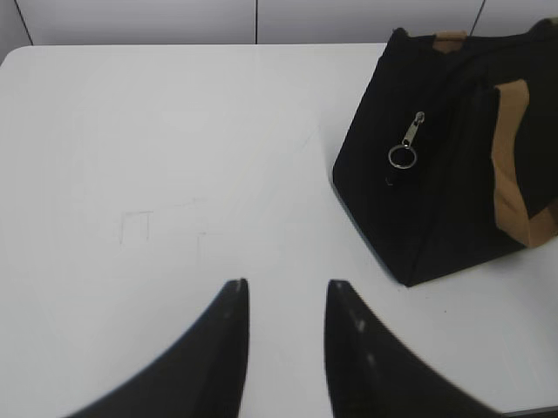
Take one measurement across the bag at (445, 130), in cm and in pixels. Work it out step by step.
Real span ≈ 20.3 cm
Opposite edges: (445, 33), (445, 274)
Span in the image = 274 - 33 = 241 px
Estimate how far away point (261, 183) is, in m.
0.484
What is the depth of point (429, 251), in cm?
35.7
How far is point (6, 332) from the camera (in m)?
0.351
